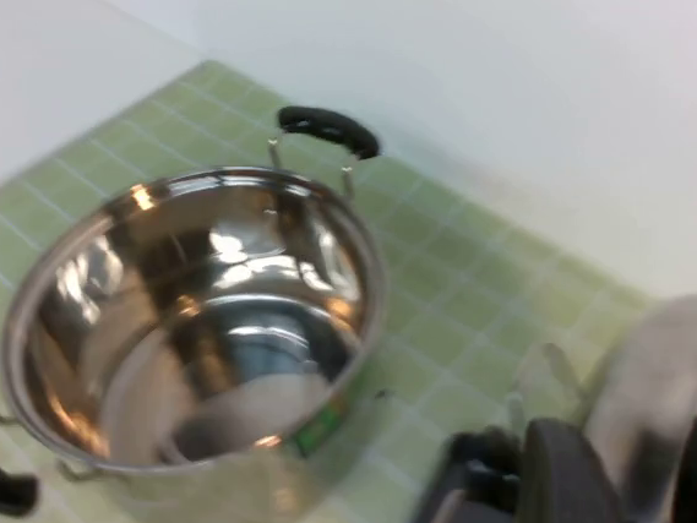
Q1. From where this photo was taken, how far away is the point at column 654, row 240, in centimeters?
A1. Close to 52.9 cm.

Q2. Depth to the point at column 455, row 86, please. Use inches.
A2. 22.8 in, roughly.

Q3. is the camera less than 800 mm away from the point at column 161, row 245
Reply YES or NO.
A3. YES.

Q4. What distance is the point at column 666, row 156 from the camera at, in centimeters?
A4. Depth: 47.2 cm.

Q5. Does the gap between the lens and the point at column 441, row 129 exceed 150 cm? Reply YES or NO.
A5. NO.

